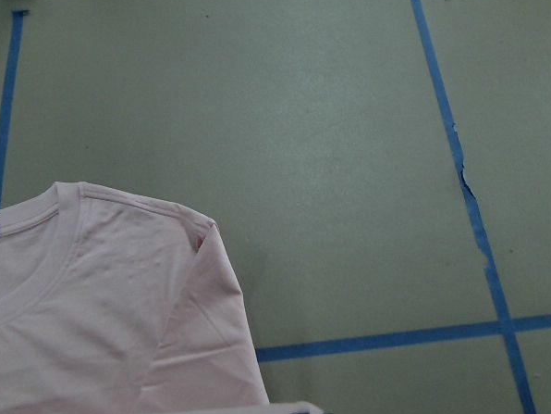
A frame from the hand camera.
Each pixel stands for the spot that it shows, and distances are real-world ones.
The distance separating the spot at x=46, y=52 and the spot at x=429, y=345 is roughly 42.9 cm.
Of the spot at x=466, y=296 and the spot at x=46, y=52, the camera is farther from the spot at x=46, y=52.
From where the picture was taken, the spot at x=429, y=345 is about 32.2 cm away.
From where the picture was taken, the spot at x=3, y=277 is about 33.2 cm away.
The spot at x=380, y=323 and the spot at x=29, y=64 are 39.3 cm apart.
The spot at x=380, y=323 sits 32.7 cm from the camera.
